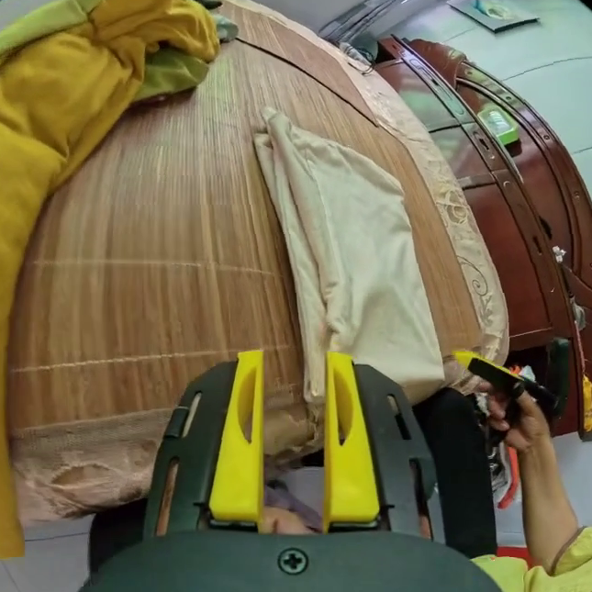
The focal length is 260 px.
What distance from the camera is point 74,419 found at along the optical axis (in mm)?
149

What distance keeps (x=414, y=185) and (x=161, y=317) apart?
109.8 centimetres

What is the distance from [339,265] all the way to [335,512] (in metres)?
0.33

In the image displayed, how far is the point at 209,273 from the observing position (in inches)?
11.35

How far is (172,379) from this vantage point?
0.711ft

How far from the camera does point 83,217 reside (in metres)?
0.22

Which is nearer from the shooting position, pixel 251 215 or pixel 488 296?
pixel 251 215

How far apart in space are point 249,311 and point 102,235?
0.19 m

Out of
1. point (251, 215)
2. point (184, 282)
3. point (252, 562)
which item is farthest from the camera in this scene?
point (251, 215)

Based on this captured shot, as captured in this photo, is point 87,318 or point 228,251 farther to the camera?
point 228,251

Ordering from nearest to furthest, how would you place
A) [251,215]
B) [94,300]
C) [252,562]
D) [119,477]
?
[252,562]
[119,477]
[94,300]
[251,215]

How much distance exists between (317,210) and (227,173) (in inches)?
5.69

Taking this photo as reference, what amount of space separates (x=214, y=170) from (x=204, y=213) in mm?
91

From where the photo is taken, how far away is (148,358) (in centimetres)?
21.2

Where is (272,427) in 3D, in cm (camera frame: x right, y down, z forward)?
(-2.7, 14.5, 26.3)

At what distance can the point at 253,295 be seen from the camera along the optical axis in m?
0.31

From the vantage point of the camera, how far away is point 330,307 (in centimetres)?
31.1

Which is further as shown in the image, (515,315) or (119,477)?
(515,315)

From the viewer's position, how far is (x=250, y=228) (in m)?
0.35

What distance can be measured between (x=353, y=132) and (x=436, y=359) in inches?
29.43

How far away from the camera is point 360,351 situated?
34.5cm

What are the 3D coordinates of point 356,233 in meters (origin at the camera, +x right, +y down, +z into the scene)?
(0.104, -0.111, 0.446)

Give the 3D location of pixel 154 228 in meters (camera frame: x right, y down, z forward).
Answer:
(-0.158, -0.084, 0.270)
